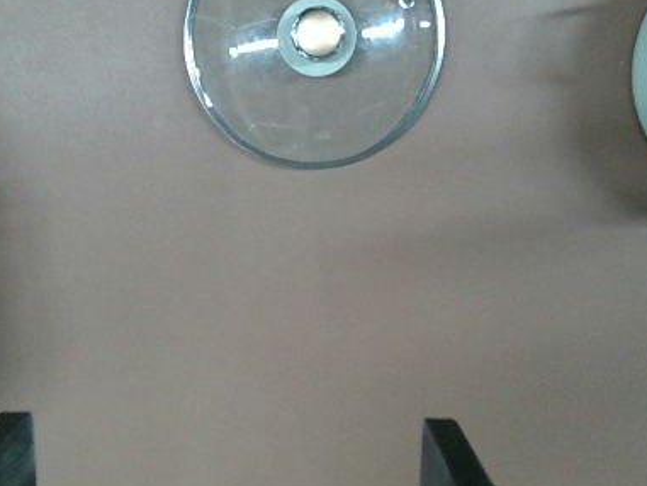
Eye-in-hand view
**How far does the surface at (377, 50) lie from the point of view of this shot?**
613 mm.

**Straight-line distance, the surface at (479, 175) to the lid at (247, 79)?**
242 mm.

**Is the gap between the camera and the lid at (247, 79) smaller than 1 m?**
Yes.

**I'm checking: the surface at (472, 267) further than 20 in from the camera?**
Yes.

